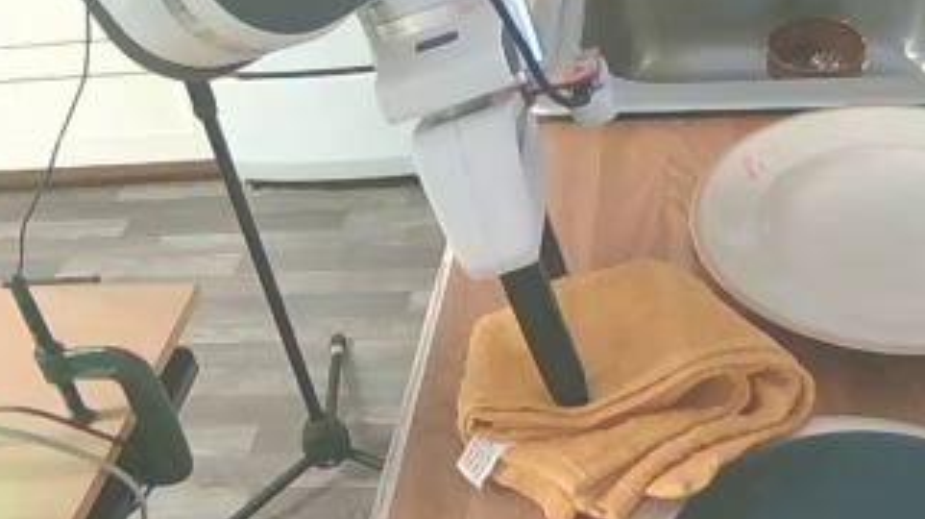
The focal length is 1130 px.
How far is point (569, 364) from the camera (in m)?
0.579
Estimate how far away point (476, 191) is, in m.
0.515
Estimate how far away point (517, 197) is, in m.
0.514
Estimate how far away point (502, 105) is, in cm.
52.2
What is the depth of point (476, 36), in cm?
54.1
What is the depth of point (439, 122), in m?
0.525
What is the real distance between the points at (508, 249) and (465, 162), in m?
0.044
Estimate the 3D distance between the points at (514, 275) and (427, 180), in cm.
7.6
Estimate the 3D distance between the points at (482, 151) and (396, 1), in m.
0.094
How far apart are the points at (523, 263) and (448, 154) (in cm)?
7.5
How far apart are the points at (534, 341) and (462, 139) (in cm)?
12.3
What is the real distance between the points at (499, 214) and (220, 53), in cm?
15.6
